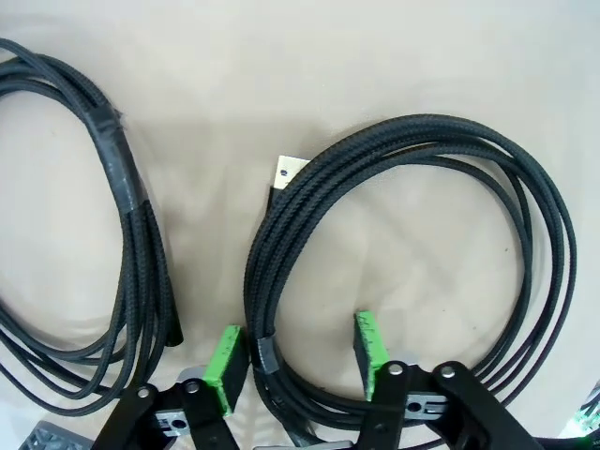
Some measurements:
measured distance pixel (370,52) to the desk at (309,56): 24 mm.
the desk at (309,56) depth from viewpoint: 114 mm.
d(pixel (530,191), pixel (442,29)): 88 mm.
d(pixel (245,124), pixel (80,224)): 85 mm.
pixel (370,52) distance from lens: 115 mm.
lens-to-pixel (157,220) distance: 130 mm.
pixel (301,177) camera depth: 115 mm.
